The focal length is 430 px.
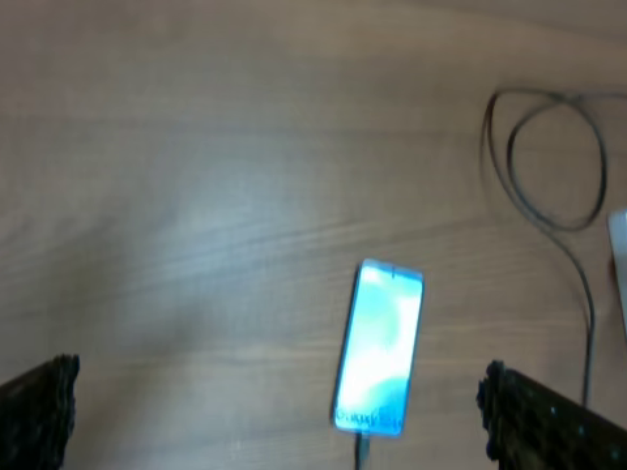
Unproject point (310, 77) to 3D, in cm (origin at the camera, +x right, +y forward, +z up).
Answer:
(-0.4, 43.9, 16.2)

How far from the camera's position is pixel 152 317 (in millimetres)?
356

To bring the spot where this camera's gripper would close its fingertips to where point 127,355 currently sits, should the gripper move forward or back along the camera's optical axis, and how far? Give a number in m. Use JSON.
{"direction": "forward", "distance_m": 0.251}

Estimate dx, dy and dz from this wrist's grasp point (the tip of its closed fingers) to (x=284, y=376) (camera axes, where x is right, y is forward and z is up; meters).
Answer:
(-0.021, 0.296, -0.097)

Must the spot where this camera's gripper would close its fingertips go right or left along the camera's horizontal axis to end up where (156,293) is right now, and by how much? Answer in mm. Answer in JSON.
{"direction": "left", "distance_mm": 130}

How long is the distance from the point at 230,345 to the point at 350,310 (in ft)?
0.40

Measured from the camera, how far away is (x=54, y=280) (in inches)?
13.08

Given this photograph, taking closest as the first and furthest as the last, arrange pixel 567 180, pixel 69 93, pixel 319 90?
pixel 69 93 < pixel 319 90 < pixel 567 180

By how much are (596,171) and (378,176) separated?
32.3 centimetres

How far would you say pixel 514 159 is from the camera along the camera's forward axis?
52.4 centimetres

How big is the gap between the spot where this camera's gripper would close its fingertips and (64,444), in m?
0.05

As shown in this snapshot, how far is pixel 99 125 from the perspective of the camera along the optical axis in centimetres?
35.9

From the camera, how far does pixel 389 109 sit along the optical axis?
46.9cm

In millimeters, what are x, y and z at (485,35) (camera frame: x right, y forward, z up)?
(210, 532, 244)

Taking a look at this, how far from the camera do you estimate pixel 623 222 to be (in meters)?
0.55

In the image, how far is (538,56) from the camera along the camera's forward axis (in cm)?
56.0

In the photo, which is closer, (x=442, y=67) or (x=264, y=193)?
(x=264, y=193)

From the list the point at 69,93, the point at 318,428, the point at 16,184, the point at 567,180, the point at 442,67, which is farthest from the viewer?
the point at 567,180

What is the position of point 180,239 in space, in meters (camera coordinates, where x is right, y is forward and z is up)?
(-0.119, 0.372, -0.004)

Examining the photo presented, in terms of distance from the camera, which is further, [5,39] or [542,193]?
[542,193]

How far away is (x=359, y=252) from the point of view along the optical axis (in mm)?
435

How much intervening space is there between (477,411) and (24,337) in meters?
0.44

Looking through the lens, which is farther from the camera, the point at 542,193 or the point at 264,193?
the point at 542,193

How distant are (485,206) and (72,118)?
1.430ft

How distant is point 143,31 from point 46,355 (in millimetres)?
296

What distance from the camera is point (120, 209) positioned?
0.36 metres

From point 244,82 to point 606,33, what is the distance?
53.2 centimetres
